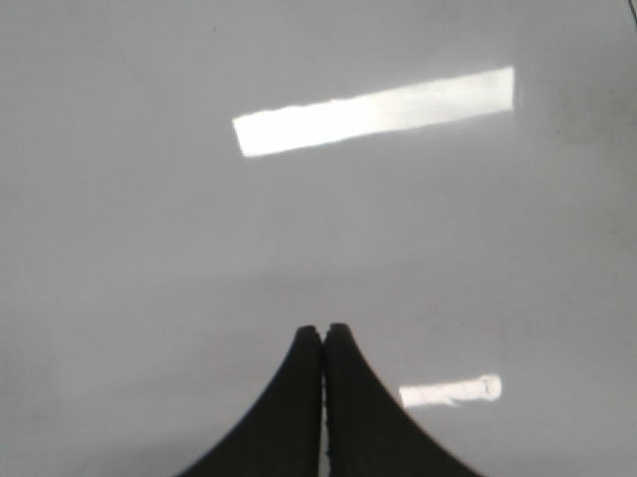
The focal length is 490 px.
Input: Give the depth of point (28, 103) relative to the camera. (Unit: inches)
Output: about 8.4in
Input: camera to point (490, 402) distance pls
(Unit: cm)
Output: about 16.8cm
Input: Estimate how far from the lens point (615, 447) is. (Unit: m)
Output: about 0.162m
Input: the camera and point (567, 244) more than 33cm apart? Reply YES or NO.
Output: NO
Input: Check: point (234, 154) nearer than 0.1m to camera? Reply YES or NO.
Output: NO
